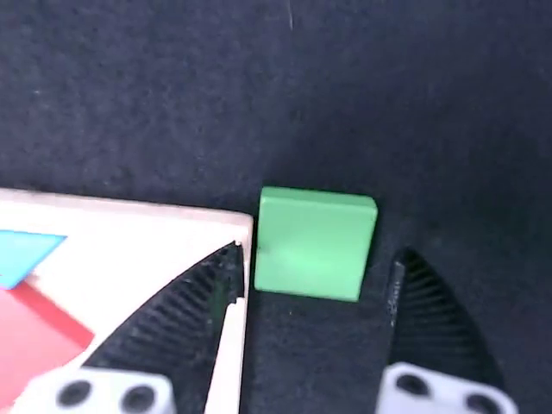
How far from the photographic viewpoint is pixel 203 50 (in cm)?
10.7

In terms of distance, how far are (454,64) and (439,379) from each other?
0.079 metres

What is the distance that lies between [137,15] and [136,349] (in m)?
0.084

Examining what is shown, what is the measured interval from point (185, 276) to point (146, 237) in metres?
0.032

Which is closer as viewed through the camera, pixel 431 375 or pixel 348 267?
pixel 431 375

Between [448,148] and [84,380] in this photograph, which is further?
[448,148]

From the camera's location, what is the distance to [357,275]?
0.441 ft

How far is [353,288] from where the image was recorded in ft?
0.450

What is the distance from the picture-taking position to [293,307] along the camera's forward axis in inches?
5.83

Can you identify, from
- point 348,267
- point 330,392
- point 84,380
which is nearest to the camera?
point 84,380

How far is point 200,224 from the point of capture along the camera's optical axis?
126mm

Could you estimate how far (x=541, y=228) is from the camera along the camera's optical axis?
5.05 inches

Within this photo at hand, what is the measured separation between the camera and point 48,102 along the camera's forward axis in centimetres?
11.6

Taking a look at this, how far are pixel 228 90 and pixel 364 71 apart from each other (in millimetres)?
38

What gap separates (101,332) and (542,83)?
0.571 feet

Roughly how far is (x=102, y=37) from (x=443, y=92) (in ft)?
0.312

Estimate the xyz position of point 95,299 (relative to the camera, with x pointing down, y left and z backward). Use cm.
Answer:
(3.8, 6.7, -15.0)

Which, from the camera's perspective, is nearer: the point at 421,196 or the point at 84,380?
the point at 84,380

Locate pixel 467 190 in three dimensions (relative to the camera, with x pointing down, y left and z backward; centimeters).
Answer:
(-0.3, -6.1, -12.3)

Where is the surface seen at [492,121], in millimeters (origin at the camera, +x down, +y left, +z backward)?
(-23, -63, -113)

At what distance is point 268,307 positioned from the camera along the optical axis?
14.9 centimetres

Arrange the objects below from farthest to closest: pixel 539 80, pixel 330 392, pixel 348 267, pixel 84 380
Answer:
pixel 330 392 > pixel 348 267 > pixel 539 80 > pixel 84 380

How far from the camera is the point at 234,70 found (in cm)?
10.9
